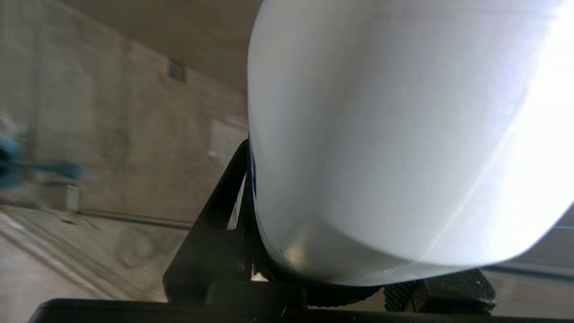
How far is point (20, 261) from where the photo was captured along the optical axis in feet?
2.23

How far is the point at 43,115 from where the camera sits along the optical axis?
0.72 meters

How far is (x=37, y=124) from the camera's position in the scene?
709 millimetres

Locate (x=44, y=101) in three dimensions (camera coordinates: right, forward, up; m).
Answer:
(-0.623, 0.728, 0.155)

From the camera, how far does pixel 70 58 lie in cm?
78.1

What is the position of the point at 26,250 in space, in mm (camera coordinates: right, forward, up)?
(-633, 687, -214)

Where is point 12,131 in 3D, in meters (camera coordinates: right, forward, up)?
(-0.642, 0.663, 0.070)

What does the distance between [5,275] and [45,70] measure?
50.8 centimetres

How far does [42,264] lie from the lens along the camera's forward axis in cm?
71.6

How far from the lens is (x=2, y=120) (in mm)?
649

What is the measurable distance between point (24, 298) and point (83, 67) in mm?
616

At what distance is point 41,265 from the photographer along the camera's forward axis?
714 millimetres

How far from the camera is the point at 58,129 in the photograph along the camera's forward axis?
2.472ft

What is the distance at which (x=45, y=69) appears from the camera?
2.414 ft

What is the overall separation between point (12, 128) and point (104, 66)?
0.992 feet
